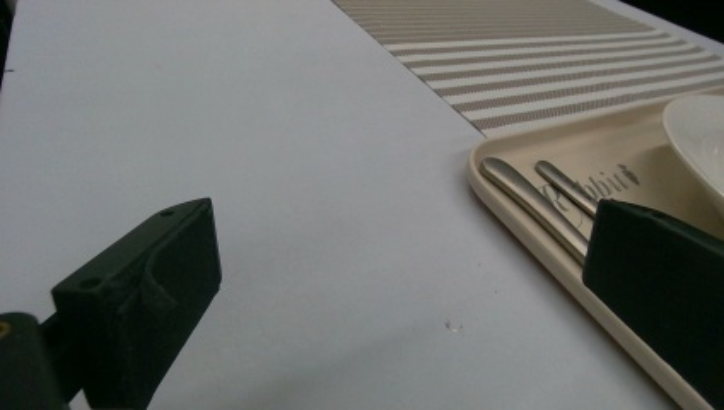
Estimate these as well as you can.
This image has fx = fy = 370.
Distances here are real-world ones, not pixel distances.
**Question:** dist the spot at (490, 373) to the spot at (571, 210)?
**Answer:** 115 millimetres

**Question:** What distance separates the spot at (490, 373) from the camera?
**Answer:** 136 millimetres

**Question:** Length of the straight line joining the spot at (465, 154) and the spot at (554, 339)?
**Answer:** 122 millimetres

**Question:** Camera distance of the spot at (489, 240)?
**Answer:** 185 millimetres

